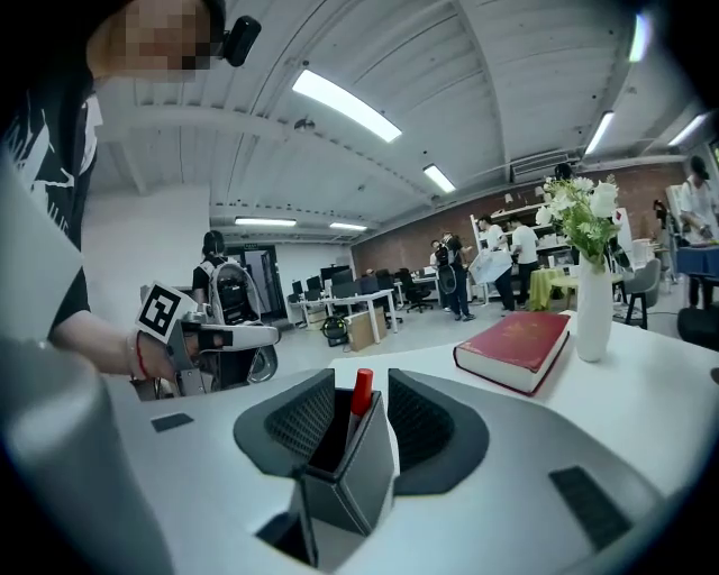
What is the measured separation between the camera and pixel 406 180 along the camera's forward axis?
311.6cm

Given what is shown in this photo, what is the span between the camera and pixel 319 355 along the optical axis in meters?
2.447

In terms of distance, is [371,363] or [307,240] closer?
[371,363]

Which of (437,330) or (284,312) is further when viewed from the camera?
(284,312)

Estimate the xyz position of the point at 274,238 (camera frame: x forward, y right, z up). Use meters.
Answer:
(4.182, -2.291, 1.277)

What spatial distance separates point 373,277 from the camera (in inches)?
106.34

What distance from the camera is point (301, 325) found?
4725 mm

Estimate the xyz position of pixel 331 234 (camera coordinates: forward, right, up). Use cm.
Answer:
(453.7, -78.0, 144.0)

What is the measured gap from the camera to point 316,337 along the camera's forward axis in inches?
136.31

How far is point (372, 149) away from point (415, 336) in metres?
2.907

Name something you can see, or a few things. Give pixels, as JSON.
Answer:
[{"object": "pen holder", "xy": [363, 485]}]

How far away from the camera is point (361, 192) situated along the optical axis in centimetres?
334.8

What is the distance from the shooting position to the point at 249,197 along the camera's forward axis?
8.372ft

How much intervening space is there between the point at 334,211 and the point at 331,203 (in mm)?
426

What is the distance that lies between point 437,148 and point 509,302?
9.224 ft

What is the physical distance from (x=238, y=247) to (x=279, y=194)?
2340 mm

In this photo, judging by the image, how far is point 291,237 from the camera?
4.347 meters

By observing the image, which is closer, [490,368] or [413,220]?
[490,368]
